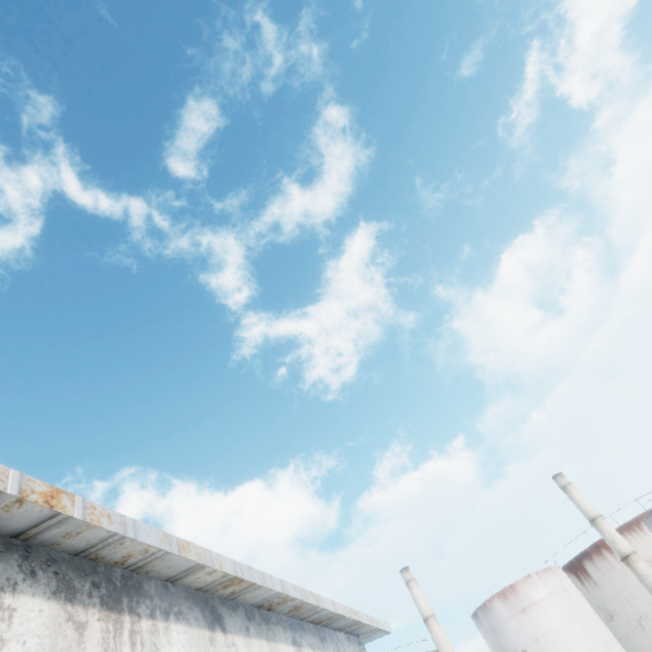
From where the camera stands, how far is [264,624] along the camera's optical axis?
489cm

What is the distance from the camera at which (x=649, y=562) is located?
76.0 m

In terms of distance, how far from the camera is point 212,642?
3907 millimetres

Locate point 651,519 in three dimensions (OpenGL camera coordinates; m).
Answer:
(39.76, -24.08, -54.08)

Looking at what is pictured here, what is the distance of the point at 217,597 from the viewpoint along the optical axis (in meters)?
4.40

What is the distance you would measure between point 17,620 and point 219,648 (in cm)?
213

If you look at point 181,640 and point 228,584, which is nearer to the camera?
point 181,640

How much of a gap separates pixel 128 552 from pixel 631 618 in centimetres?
10188

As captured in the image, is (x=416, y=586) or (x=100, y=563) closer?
(x=100, y=563)

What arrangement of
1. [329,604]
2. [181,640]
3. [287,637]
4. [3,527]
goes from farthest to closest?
[329,604]
[287,637]
[181,640]
[3,527]

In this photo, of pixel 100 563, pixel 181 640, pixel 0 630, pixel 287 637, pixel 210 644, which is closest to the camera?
pixel 0 630

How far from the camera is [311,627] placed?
5.94 m

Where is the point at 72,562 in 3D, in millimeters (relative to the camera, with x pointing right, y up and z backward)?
(-1878, -1762, -3086)

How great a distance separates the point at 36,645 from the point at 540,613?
61.3 m

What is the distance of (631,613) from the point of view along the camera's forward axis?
245 feet

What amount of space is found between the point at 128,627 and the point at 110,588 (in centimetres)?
32

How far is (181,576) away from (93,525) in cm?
132

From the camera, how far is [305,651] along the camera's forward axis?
17.7ft

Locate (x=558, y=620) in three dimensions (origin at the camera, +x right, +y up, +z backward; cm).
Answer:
(2581, -3315, -4790)

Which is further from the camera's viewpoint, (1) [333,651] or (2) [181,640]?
(1) [333,651]

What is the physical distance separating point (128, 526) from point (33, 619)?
0.79 m

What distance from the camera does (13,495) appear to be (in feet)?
8.27

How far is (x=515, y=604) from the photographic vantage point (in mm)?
50036
